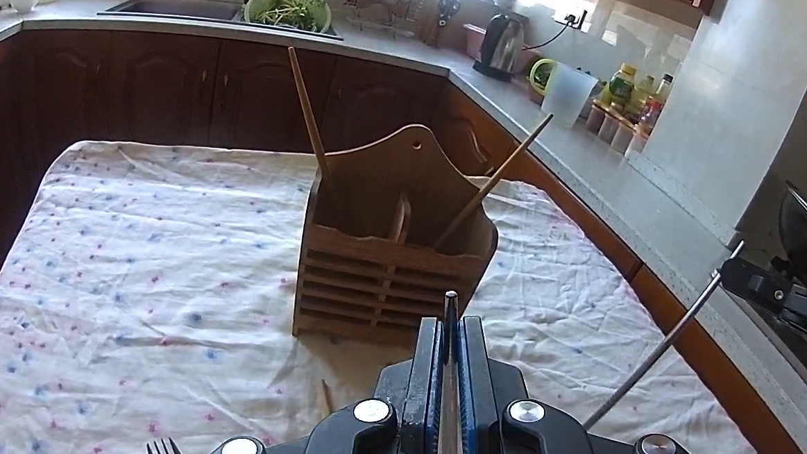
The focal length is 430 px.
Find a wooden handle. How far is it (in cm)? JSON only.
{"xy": [467, 211], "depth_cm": 36.2}
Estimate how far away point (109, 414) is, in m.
0.209
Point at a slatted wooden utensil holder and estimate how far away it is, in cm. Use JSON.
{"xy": [367, 283], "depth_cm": 32.7}
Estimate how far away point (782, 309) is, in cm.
16.5
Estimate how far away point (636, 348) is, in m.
0.478
